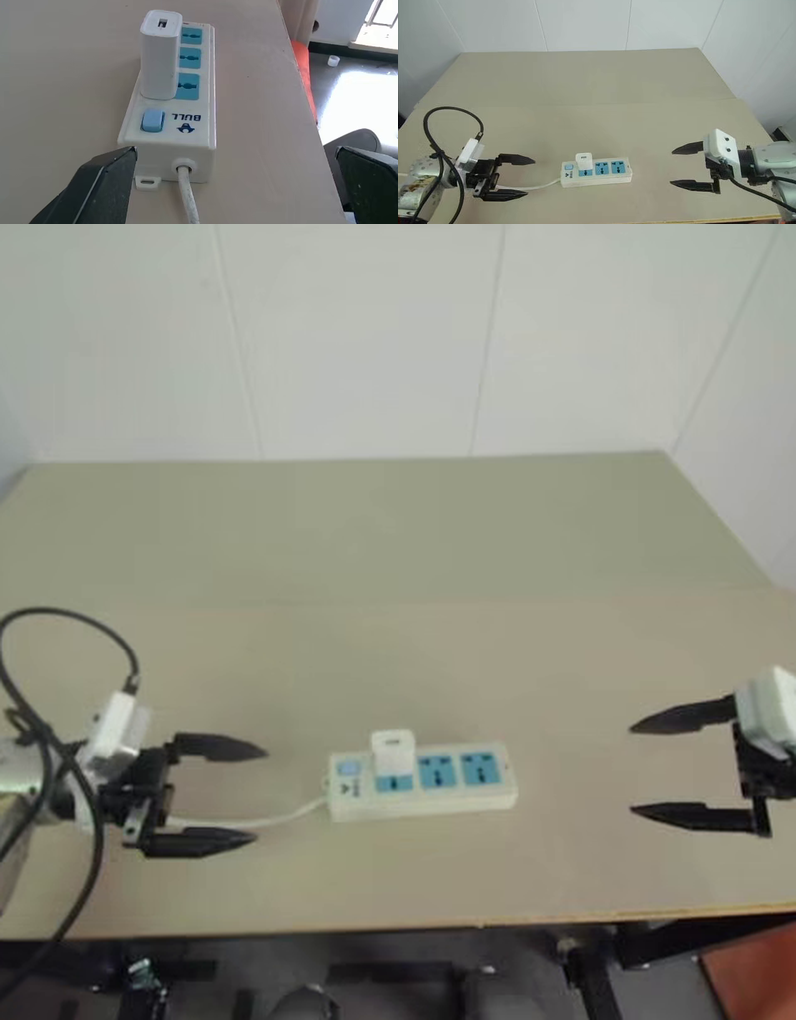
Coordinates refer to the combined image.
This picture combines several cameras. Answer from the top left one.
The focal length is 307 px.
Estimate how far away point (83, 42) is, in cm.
31.6
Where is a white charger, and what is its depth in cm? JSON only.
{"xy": [159, 53], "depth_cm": 18.1}
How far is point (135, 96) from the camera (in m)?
0.21
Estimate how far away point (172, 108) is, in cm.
19.9
